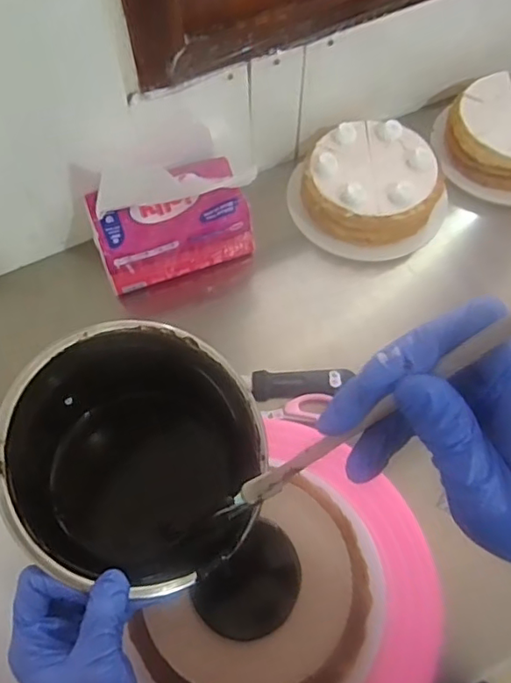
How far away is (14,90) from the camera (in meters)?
0.62

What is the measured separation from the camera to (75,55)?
2.014 feet

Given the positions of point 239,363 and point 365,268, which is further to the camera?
point 365,268

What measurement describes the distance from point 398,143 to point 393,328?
0.25m

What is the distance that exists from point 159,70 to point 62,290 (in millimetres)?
291

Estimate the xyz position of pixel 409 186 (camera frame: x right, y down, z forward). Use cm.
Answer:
(19.2, -18.9, 75.8)

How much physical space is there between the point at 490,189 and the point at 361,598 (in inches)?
23.98

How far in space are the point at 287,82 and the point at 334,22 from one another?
81 millimetres

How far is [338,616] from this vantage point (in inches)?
15.37

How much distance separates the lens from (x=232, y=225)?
2.355 ft

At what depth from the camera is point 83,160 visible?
695 mm

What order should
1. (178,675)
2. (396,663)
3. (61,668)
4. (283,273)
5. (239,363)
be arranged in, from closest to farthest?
1. (61,668)
2. (178,675)
3. (396,663)
4. (239,363)
5. (283,273)

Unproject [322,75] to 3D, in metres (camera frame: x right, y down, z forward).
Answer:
(0.082, -0.326, 0.761)

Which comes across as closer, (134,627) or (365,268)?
(134,627)

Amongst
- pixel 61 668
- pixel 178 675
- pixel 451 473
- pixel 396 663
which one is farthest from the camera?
pixel 396 663

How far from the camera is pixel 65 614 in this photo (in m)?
0.29

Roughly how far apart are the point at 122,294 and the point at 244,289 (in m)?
0.16

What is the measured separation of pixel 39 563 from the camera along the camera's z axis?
0.943ft

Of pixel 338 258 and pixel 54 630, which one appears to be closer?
pixel 54 630

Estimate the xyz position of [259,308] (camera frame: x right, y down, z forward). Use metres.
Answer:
(0.004, -0.037, 0.750)

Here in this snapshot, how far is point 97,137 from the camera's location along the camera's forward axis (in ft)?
2.23

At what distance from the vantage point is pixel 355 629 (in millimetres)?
389

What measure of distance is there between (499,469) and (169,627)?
0.28 m
